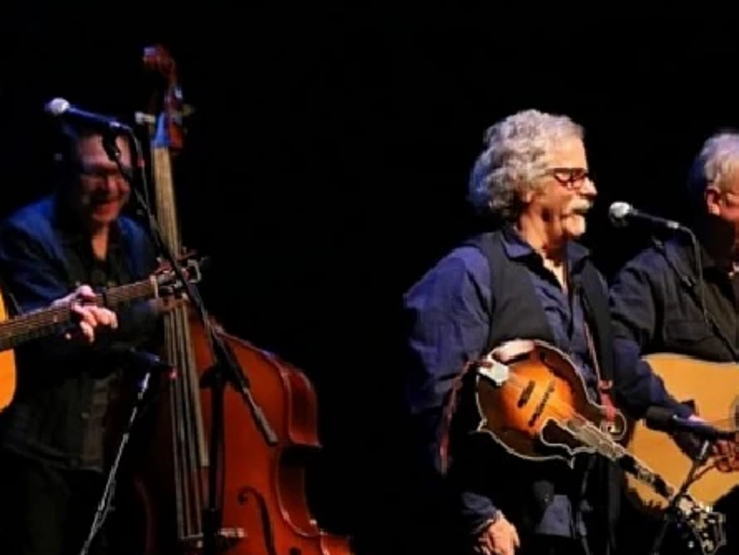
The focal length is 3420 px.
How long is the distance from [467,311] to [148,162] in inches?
50.3

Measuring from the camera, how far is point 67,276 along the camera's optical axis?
9.54 meters

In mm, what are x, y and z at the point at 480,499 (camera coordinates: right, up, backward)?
(276, -551, -8479)

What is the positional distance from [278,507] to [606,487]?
2.85 ft

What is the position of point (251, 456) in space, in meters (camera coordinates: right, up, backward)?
(-0.31, -0.48, -9.10)

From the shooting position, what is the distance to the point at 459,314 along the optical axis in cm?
875

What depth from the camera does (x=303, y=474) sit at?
30.3ft

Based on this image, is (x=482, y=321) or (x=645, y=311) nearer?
(x=482, y=321)

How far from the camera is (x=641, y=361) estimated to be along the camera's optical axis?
9.83m

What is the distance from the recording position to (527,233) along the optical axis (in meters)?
9.34

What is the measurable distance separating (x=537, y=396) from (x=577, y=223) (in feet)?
3.29

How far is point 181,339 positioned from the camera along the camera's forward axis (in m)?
9.16

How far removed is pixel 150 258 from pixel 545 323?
1582 mm

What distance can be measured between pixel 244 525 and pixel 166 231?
806mm

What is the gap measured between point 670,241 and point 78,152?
2137 mm

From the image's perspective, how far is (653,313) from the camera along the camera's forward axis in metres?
10.5

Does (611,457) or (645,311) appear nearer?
(611,457)

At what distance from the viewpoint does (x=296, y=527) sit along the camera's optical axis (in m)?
9.03

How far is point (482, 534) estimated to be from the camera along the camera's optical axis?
8368 mm

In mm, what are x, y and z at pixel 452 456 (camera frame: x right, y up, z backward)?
(210, -452, -8647)

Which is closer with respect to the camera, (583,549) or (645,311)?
(583,549)
